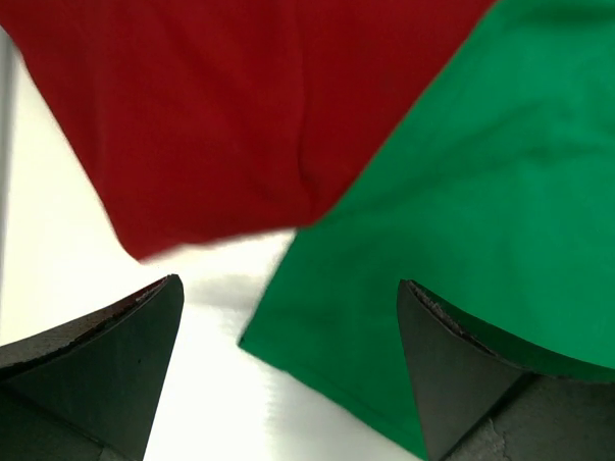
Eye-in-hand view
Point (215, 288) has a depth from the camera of 221 mm.
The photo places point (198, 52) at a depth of 208 mm.
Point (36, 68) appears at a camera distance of 217 mm.
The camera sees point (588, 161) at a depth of 222 mm.
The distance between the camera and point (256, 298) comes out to 221 mm.
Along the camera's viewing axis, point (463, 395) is 88 mm out.
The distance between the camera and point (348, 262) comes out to 217 mm.
